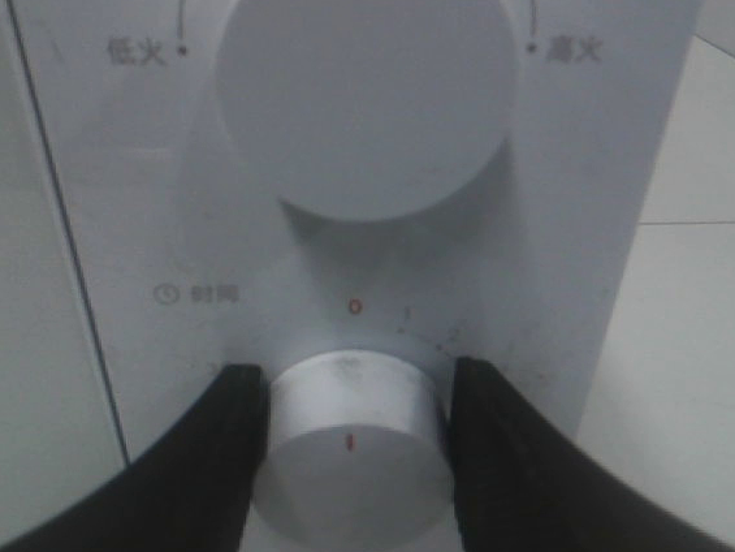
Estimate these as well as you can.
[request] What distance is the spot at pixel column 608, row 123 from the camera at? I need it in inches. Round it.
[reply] 4 in
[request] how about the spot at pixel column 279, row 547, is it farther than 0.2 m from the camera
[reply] No
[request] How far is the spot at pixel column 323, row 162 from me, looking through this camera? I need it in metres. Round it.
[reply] 0.08 m
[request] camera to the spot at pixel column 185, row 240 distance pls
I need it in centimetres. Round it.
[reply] 11 cm
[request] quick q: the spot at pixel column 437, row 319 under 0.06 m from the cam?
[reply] No
